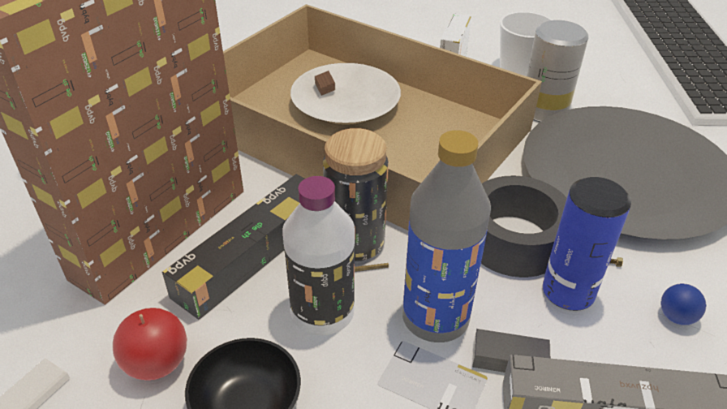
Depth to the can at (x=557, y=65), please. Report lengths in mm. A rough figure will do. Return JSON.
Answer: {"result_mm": 827}
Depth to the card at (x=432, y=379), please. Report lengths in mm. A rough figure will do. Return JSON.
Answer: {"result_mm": 587}
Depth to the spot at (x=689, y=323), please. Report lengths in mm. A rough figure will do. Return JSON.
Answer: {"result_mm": 619}
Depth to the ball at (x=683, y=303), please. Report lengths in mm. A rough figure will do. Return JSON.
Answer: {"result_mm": 612}
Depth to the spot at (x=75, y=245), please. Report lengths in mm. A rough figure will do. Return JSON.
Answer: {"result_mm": 600}
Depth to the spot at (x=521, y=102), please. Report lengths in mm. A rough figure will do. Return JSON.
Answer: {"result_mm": 790}
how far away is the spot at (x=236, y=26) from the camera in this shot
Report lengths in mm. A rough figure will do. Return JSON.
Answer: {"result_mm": 1091}
